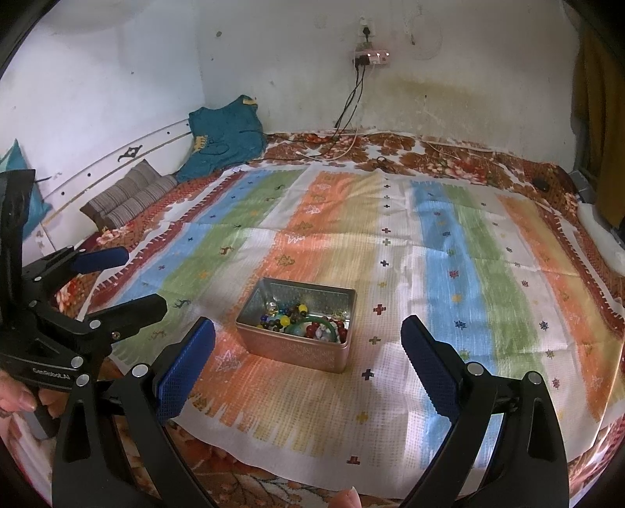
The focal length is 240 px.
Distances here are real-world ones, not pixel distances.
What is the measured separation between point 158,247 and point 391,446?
631 millimetres

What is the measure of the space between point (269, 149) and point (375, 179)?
572 millimetres

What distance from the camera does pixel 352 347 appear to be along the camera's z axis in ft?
1.01

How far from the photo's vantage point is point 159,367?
0.07 m

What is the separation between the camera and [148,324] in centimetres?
11.0

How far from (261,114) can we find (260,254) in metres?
1.02

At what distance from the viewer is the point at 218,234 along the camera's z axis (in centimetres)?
54.8

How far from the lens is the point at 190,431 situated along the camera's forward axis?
0.20m

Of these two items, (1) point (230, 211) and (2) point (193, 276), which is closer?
(2) point (193, 276)

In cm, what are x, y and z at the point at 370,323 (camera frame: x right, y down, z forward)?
(8.6, 9.8, 33.4)

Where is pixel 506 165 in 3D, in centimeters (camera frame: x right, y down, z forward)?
(85.8, -40.1, 74.4)

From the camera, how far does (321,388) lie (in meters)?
0.26

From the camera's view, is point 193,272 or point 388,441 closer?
point 388,441

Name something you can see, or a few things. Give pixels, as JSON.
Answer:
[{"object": "green bangle", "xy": [322, 321]}]

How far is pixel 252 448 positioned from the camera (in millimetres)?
189

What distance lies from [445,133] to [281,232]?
935 millimetres

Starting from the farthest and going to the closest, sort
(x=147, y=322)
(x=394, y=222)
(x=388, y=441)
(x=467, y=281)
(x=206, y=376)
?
(x=394, y=222), (x=467, y=281), (x=206, y=376), (x=388, y=441), (x=147, y=322)

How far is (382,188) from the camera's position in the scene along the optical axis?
0.68 meters
